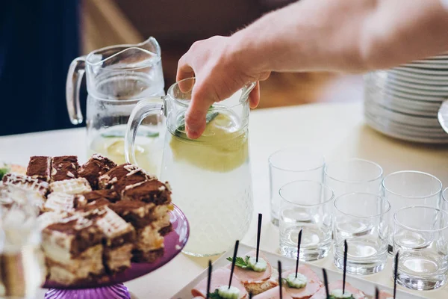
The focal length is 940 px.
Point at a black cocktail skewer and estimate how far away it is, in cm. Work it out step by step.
Position in the image: (344, 265)
Opposite edges: (343, 294), (346, 240)
Apparent span = √((346 - 343)² + (294 - 240)²) = 54 px
Actual span ≈ 5.7 cm
Distance from the camera = focal length · actual span / apparent span = 940 · 5.7 / 54 = 99.2 cm
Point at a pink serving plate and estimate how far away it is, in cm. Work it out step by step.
Position in the image: (143, 268)
Opposite edges: (60, 294), (188, 232)
Apparent span = √((188 - 60)² + (294 - 232)²) = 142 px
Actual span ≈ 15.1 cm
Distance from the camera = focal length · actual span / apparent span = 940 · 15.1 / 142 = 100.0 cm
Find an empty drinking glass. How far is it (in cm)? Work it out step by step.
Position in the image: (361, 232)
Opposite edges: (361, 193), (362, 274)
Apparent span = √((362 - 361)² + (274 - 193)²) = 81 px
Actual span ≈ 10.0 cm
Distance from the camera = focal length · actual span / apparent span = 940 · 10.0 / 81 = 116.0 cm
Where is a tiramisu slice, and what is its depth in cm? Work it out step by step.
Position in the image: (73, 250)
Opposite edges: (71, 216), (75, 282)
Apparent span = √((75 - 71)² + (282 - 216)²) = 66 px
Actual span ≈ 6.5 cm
Distance from the camera = focal length · actual span / apparent span = 940 · 6.5 / 66 = 92.6 cm
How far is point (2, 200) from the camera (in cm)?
92.5
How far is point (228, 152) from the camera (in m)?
1.083
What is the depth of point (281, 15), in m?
0.991
